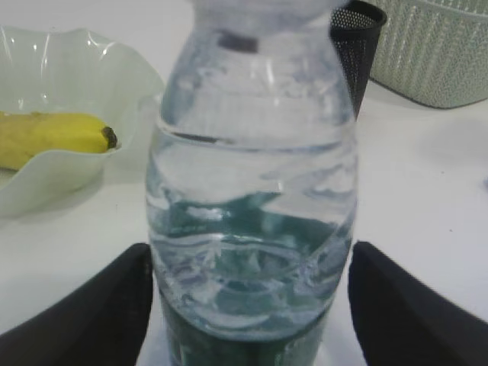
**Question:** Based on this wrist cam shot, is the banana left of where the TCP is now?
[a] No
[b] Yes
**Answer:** [b] Yes

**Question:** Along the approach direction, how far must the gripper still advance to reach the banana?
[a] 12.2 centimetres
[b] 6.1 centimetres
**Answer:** [a] 12.2 centimetres

